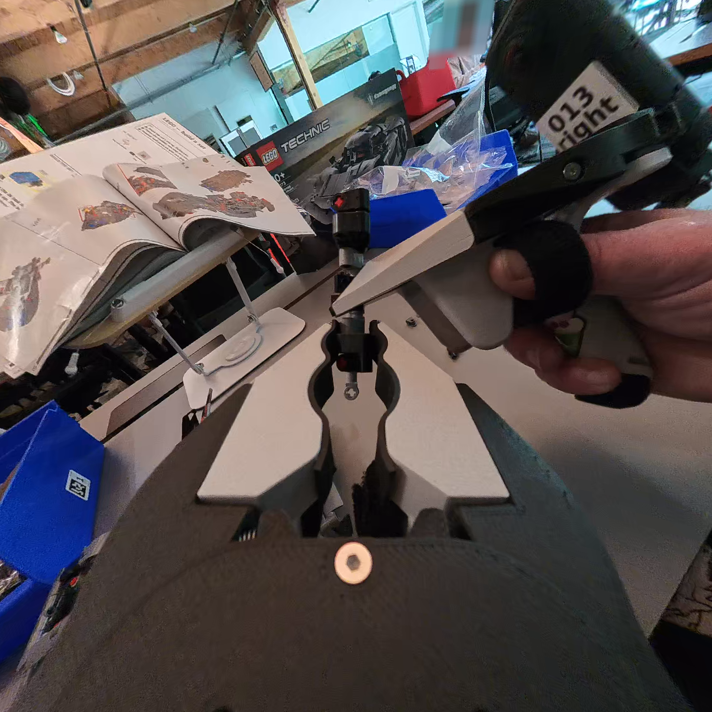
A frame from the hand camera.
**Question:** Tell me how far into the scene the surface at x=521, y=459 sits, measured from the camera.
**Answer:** It's about 7 centimetres away.

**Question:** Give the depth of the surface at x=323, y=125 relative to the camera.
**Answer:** 60 centimetres, roughly.

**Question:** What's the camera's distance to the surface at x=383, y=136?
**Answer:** It's roughly 68 centimetres from the lens.

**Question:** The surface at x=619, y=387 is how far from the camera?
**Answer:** It's about 15 centimetres away.

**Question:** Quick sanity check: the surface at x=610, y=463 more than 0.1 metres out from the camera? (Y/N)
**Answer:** Y.

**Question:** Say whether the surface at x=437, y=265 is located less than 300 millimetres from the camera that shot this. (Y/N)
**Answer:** Y.

